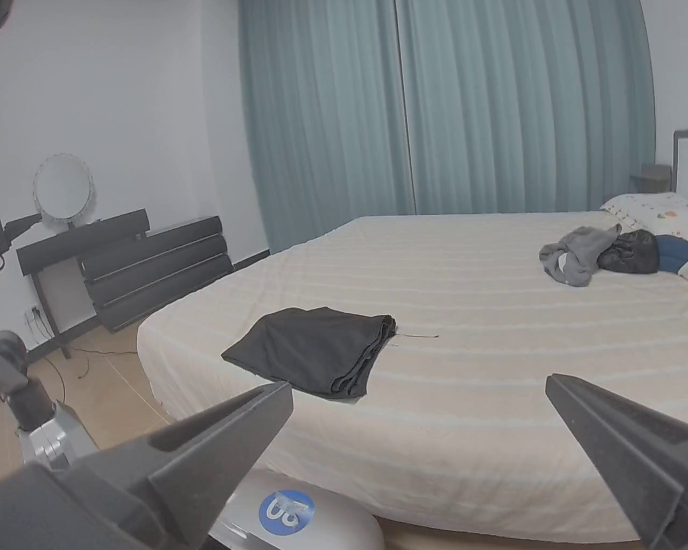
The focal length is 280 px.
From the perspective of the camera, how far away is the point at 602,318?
40.1 cm

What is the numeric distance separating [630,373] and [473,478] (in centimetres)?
28.8

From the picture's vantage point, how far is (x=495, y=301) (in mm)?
576

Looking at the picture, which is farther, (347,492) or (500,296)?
(500,296)

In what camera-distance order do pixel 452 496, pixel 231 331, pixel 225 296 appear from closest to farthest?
pixel 452 496, pixel 231 331, pixel 225 296

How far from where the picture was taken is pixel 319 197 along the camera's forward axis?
7.672 ft

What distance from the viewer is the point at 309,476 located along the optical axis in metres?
0.458

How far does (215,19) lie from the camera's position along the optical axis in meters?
1.941

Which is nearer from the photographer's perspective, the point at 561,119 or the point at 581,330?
the point at 581,330

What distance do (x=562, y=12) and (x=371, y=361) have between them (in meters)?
2.137

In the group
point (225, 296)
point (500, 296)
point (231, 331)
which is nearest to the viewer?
point (500, 296)

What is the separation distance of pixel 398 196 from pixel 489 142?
2.447 feet

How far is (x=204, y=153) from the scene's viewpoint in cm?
228.2

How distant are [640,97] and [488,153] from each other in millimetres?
1104

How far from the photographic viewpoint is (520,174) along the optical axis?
1450mm

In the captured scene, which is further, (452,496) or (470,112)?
(470,112)

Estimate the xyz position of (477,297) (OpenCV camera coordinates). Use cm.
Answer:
(31.1, 5.9, 60.7)

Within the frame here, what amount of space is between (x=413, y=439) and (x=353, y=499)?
0.667 ft

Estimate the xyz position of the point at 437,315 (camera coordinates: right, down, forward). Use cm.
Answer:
(20.0, 9.0, 58.0)

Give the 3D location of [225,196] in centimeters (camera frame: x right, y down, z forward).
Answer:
(-109.3, -67.9, 244.9)

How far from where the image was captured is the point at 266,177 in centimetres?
258.3

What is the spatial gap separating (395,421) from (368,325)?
8.84 inches

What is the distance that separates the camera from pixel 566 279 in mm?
550
